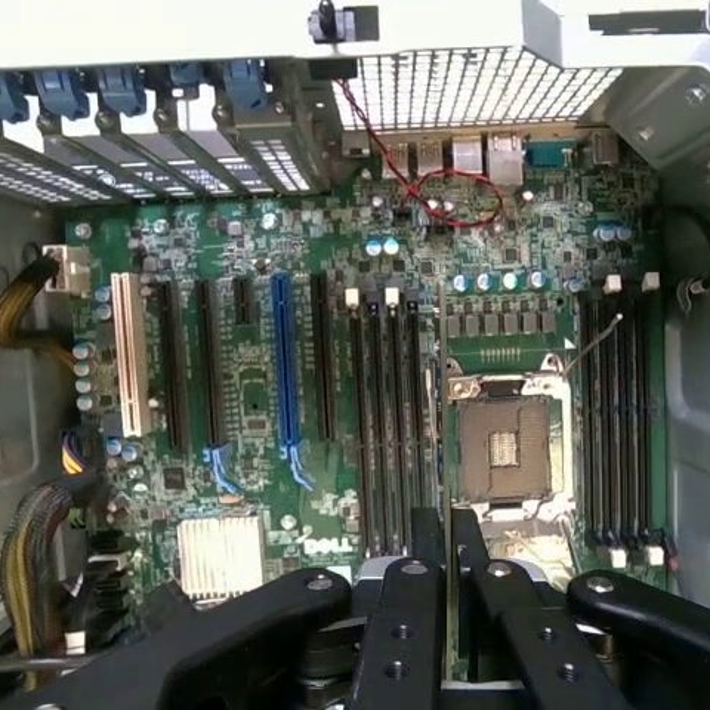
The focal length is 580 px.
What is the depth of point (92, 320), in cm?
31.4
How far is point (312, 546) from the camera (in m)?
0.324
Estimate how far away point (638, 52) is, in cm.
17.9
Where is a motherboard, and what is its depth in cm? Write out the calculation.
Position in the image: (305, 370)
Edges: (78, 386), (660, 360)
Apparent size = √((660 − 78)² + (386 − 360)²) = 583 px
Actual size ≈ 31.5 cm
Depth = focal length × actual size ÷ apparent size = 580 × 31.5 ÷ 583 = 31.3 cm
